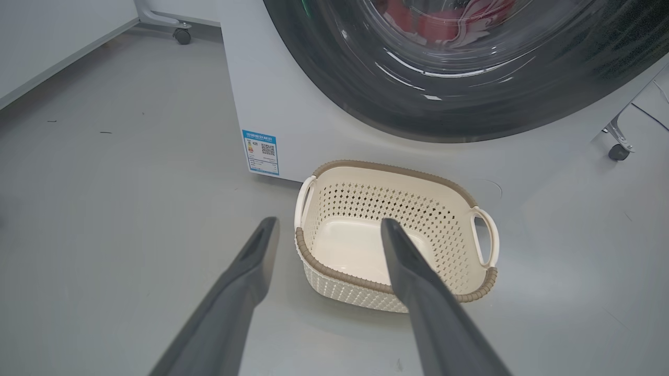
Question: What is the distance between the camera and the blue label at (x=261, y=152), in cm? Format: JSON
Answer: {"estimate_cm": 47.7}

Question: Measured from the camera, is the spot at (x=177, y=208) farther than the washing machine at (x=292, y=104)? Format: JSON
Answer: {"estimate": true}

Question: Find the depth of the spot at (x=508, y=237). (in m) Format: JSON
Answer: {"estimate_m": 0.529}

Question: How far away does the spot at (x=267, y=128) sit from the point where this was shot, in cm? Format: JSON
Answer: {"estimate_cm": 42.9}

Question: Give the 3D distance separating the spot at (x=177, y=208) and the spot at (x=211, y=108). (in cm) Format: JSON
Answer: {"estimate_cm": 30.4}

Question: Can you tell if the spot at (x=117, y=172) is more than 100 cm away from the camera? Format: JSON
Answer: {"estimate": false}

